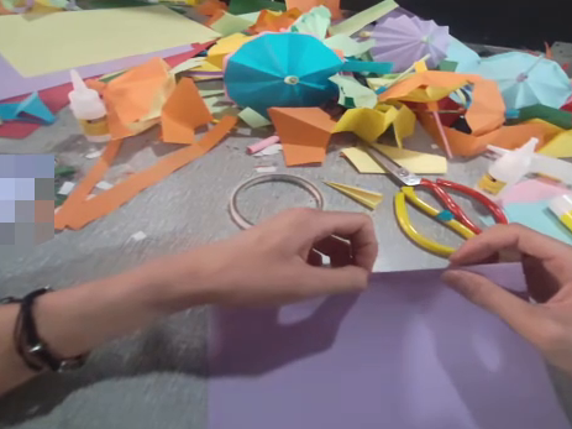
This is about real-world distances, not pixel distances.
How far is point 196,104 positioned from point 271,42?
0.123m

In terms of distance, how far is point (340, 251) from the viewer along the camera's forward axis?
1.059ft

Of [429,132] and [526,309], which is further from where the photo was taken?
[429,132]

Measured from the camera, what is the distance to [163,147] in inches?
17.23

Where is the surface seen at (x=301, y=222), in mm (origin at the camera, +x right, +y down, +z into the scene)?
(10, 5, 261)

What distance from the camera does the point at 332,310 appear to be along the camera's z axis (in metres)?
0.300

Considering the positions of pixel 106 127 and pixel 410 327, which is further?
pixel 106 127

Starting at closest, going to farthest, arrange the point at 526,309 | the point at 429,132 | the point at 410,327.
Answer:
the point at 526,309 < the point at 410,327 < the point at 429,132

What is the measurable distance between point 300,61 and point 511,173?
266 mm

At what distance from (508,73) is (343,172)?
304 mm

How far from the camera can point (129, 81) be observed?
1.251 feet

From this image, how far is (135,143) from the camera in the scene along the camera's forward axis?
431 mm

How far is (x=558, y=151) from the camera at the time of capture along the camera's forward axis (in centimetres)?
43.6

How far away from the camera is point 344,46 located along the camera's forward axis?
0.502 metres

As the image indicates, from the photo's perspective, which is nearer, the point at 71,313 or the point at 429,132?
the point at 71,313

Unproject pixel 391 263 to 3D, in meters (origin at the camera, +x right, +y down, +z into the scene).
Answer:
(0.091, 0.053, 0.357)

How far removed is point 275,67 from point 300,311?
0.312m

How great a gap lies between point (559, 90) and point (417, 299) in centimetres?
43.8

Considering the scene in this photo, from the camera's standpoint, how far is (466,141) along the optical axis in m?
0.434

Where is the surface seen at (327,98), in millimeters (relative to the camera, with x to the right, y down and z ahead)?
(48, -182, 446)

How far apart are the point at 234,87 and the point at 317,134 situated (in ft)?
0.381

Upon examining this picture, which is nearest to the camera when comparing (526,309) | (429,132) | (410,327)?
(526,309)

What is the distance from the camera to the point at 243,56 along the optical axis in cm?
40.0
